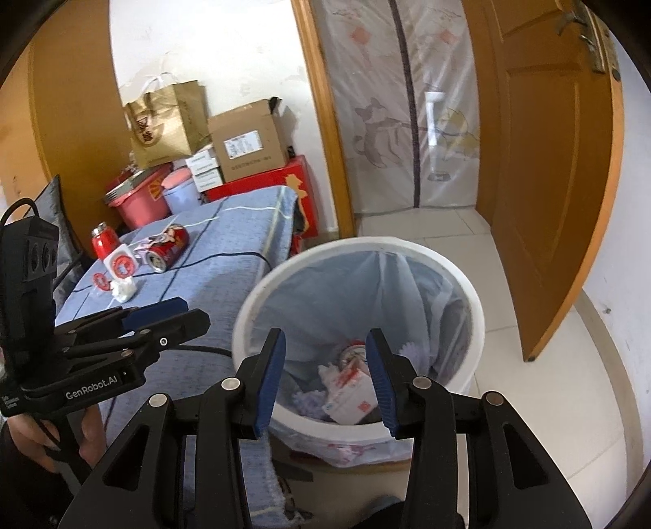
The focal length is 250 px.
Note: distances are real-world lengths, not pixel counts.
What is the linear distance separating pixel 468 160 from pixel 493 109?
0.38 meters

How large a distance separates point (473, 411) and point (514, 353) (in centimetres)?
81.3

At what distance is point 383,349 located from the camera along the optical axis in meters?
0.10

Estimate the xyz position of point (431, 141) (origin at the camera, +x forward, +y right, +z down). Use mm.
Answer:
(1096, 570, -695)

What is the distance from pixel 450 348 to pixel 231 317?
240mm

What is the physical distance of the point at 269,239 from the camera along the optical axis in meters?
0.39

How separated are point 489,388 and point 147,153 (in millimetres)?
1433

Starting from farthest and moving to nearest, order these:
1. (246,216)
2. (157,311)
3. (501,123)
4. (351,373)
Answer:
(501,123) > (246,216) > (351,373) > (157,311)

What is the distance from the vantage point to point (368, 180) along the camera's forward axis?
1.29m

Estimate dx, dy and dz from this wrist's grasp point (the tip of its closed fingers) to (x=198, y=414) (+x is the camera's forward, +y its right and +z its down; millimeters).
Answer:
(-65, -41, 9)

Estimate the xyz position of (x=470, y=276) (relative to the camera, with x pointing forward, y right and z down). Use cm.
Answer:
(91.1, 61.1, 1.2)

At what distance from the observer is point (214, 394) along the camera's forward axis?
0.07m

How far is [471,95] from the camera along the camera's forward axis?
880mm

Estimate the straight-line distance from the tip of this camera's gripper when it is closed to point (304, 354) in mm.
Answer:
205

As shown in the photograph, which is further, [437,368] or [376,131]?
[376,131]

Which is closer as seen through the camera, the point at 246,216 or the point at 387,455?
the point at 387,455

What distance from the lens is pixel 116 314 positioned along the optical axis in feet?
0.48

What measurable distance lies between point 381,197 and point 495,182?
25.63 inches

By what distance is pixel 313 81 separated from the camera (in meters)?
0.74

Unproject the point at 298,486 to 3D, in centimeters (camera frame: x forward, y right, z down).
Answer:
(46.6, -6.5, 54.5)

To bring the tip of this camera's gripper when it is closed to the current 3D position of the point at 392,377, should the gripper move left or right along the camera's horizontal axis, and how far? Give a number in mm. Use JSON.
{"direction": "right", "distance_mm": 23}

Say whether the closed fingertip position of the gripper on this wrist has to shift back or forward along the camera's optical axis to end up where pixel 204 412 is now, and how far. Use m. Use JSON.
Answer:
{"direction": "back", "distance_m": 0.069}

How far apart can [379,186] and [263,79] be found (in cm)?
83.4

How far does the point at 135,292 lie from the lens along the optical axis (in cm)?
34.0

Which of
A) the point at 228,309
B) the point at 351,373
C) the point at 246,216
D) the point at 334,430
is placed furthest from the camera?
the point at 246,216

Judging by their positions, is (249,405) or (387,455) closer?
(249,405)

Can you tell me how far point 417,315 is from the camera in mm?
307
